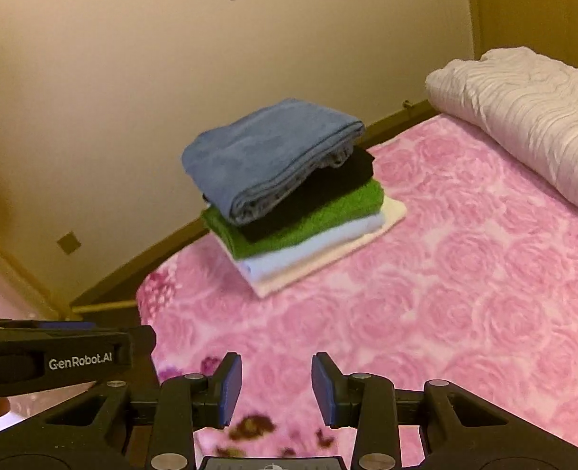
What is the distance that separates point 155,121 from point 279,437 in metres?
1.262

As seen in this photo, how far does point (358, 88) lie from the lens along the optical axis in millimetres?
1639

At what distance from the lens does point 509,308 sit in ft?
1.576

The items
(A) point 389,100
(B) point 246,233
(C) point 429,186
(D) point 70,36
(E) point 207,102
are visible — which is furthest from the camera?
(A) point 389,100

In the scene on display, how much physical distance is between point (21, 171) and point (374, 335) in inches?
55.17

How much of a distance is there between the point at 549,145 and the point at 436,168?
11.04 inches

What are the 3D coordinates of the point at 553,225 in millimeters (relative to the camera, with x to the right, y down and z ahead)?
(528, -37, 560)

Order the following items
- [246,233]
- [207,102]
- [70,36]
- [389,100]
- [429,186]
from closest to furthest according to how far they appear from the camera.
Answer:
[246,233], [429,186], [70,36], [207,102], [389,100]

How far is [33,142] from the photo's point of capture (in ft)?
3.539

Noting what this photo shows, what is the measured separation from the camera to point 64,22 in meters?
0.916

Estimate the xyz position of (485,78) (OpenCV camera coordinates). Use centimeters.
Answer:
(52.9, -43.7, 77.9)

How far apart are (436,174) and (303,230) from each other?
0.368m

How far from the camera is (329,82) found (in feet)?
5.095

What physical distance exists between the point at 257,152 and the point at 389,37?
1.430 meters

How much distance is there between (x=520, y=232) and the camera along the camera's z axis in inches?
22.63

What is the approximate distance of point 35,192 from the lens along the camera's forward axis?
1.174 m

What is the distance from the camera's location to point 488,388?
404 millimetres

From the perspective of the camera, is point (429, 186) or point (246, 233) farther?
point (429, 186)

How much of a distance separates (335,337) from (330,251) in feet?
0.592

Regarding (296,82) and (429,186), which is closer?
(429,186)

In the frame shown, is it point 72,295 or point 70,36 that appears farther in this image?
point 72,295

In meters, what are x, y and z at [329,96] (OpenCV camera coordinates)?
(0.199, -0.667, 1.601)

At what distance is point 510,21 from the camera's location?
1429mm
